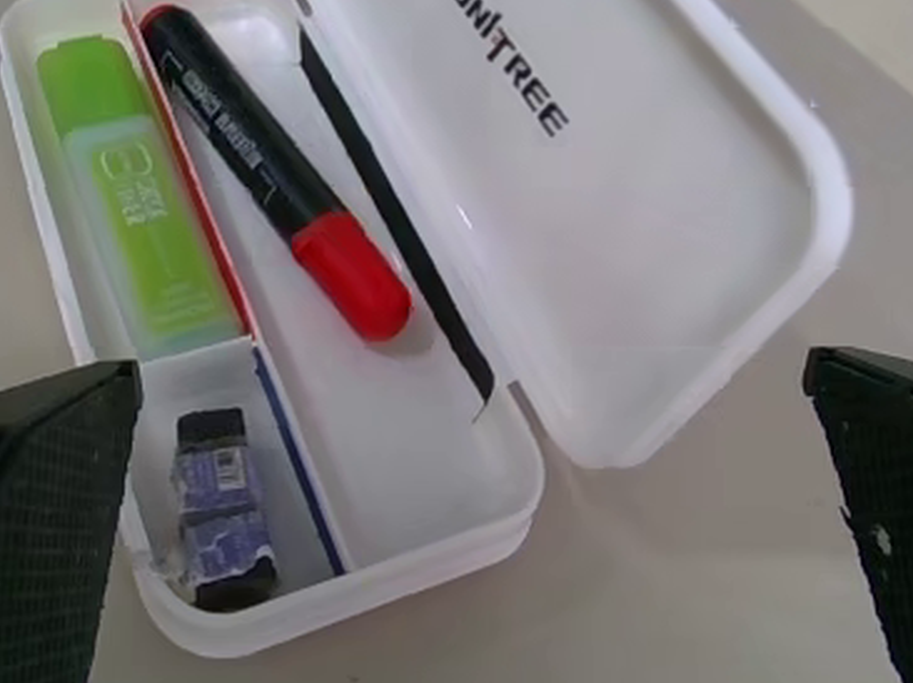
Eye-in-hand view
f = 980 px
Measure the straight-line distance from the green marker located at (175, 305) to the red marker located at (330, 245). Give it in metres. No need to be exact.
Answer: 0.04 m
distance camera the green marker located at (175, 305)
Give it in metres. No need to be exact.
Answer: 0.24 m
